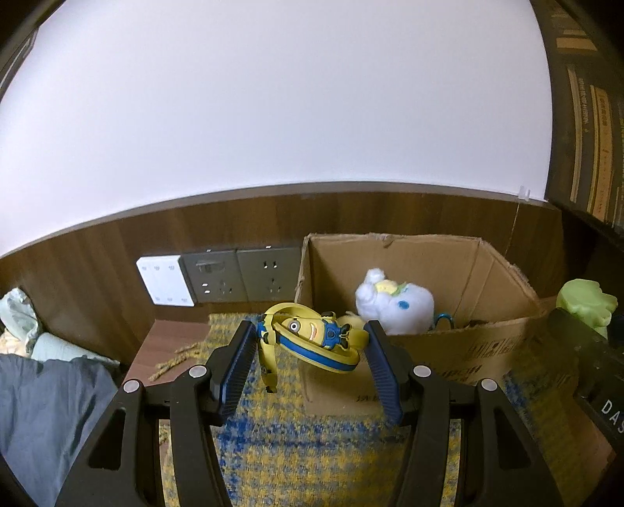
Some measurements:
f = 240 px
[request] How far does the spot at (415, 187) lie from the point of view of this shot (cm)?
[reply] 27.2 cm
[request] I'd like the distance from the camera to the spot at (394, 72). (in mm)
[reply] 214 mm
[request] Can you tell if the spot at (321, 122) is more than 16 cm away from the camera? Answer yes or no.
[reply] yes
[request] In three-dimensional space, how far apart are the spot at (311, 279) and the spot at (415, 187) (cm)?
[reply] 17.6 cm
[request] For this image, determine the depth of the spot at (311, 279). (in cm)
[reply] 28.5 cm
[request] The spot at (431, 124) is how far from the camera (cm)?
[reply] 24.7 cm
